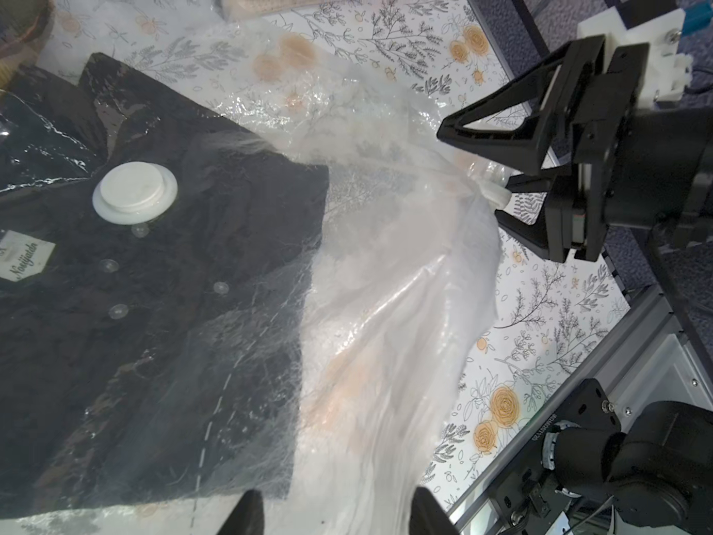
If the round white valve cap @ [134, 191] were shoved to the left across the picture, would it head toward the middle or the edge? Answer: The edge.
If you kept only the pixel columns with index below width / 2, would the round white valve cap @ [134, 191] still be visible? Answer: Yes.
